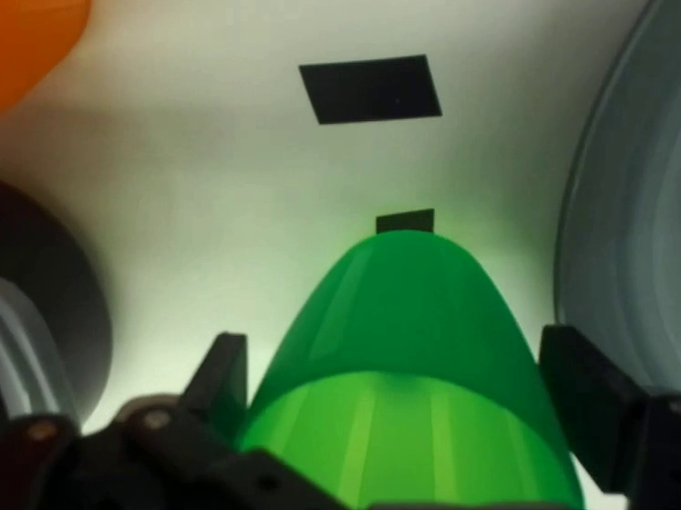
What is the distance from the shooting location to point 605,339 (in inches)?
8.17

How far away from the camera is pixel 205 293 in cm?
23.3

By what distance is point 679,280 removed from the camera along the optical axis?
0.704ft

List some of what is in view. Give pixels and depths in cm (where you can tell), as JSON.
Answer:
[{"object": "cup", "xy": [401, 305]}, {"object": "pot", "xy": [27, 232], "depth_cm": 19.3}]

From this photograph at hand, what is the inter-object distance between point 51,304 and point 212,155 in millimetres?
70

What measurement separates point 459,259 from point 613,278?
0.154 feet

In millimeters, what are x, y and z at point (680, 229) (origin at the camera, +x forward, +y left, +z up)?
(209, -98, 7)

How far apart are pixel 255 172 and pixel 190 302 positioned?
5.4 cm

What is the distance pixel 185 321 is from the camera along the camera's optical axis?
0.24m

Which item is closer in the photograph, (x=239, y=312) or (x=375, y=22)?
(x=375, y=22)

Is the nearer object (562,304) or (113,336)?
(562,304)

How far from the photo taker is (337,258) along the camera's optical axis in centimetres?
22.5

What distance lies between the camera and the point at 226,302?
9.20 inches

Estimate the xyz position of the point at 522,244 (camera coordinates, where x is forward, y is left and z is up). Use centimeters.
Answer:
(22.0, -5.7, 0.3)

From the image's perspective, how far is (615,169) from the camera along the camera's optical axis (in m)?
0.19

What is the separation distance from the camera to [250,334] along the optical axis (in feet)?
0.78

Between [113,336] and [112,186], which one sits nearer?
[112,186]

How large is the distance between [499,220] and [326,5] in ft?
0.28
